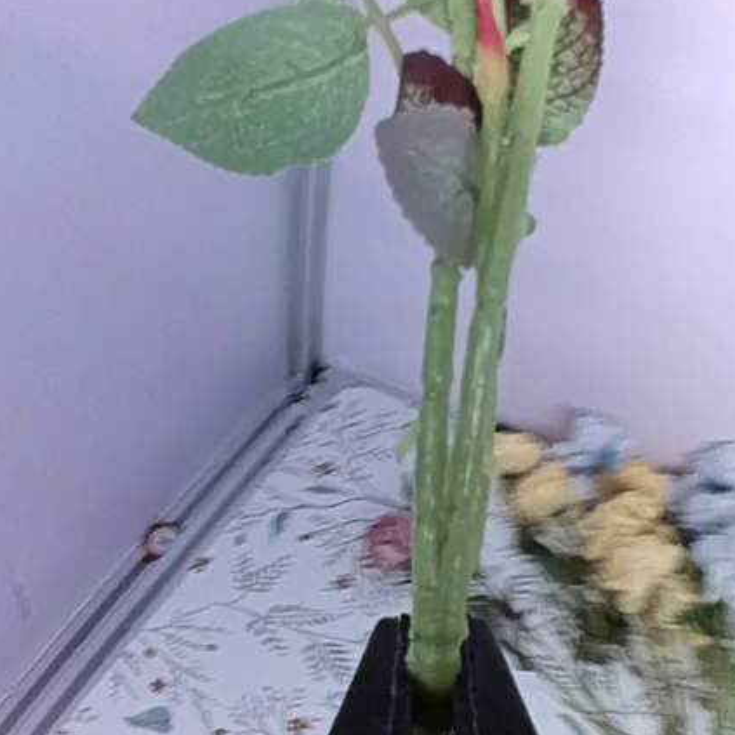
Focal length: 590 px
Prompt: Suppose the image were accidentally flipped horizontally. Would the pink rose at (388, 549) then show up to the left or right of the yellow flower at (546, 490)?
Response: right

Prompt: Counting pixel columns from the left edge, does the yellow flower at (546, 490) come before the middle column?
Response: no

